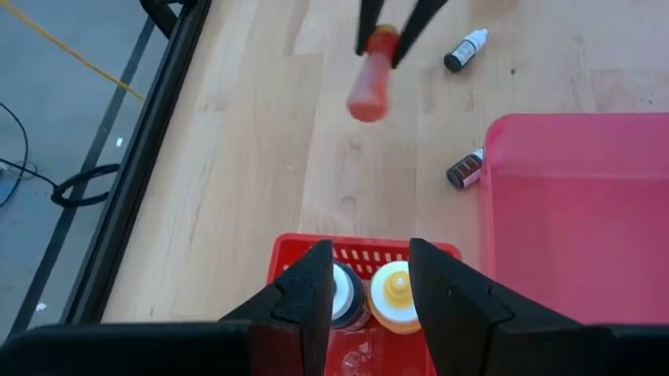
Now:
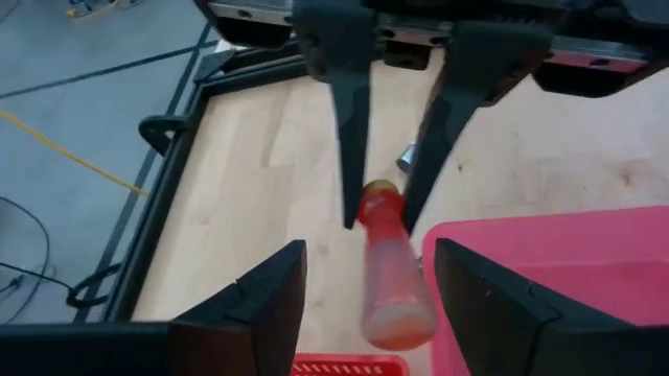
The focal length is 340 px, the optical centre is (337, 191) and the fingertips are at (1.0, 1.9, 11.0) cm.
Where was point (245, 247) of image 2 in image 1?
[266, 134]
